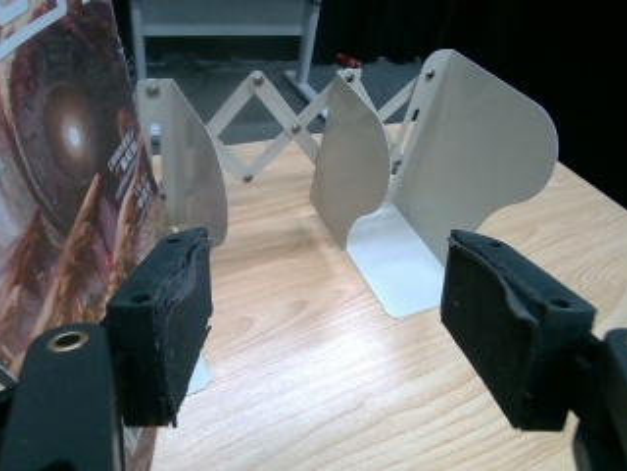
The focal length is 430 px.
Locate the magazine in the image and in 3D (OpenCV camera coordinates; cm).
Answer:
[18,148], at (-11.9, -3.5, 16.2)

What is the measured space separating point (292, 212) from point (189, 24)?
1.541 m

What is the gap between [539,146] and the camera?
31.1 cm

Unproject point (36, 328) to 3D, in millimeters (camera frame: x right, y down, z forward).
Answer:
(-107, 36, 156)

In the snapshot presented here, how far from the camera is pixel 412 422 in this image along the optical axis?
304 millimetres

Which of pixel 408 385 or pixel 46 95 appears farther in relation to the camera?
pixel 408 385

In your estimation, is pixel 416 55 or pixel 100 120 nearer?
pixel 100 120

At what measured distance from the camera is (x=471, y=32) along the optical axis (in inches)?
55.85

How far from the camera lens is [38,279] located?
163 mm

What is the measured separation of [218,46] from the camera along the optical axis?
2134 mm

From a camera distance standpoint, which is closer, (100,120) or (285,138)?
(100,120)

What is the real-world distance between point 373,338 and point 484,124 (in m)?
0.194

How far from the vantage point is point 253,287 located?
359 mm

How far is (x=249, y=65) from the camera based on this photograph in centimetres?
216.3

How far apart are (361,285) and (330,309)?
0.139 feet

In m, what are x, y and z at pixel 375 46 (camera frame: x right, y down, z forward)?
(0.348, -1.074, 2.431)

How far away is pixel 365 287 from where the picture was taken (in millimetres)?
385

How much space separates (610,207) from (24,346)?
641 millimetres
